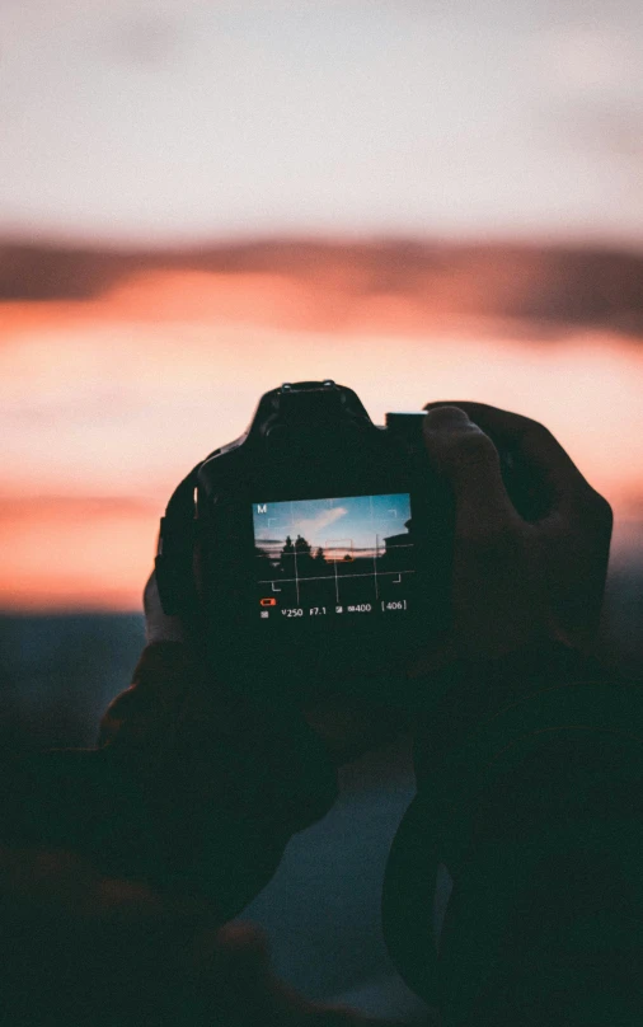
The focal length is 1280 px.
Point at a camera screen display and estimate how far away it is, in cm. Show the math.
Position in the image: (333, 557)
Edges: (256, 563), (413, 550)
Apparent span = √((413 - 256)² + (563 - 550)²) = 158 px
Actual span ≈ 6.0 cm
Depth = focal length × actual span / apparent span = 1280 × 6.0 / 158 = 48.6 cm
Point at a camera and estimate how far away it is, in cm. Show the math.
Position in the image: (311, 549)
Edges: (271, 702), (352, 392)
Apparent span = √((352 - 271)² + (702 - 392)²) = 320 px
Actual span ≈ 12.1 cm
Depth = focal length × actual span / apparent span = 1280 × 12.1 / 320 = 48.4 cm
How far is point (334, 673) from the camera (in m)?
0.473
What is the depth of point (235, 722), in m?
0.455
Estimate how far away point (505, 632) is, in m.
0.457
